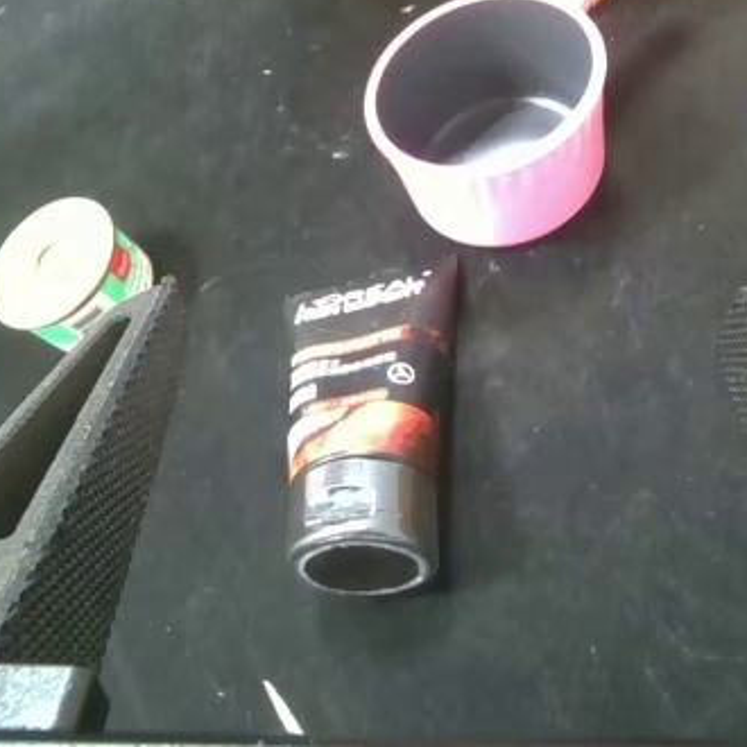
Someone wants to drag the pink cup to the tube. Do they drag it right or left in the picture?
A: left B: right
Answer: A
Considering only width, is the tube too wide to pass between fingers opened to 7.2 cm?
A: Yes B: No
Answer: B
Against the pink cup, is the tube down or up in the picture?
A: down B: up
Answer: A
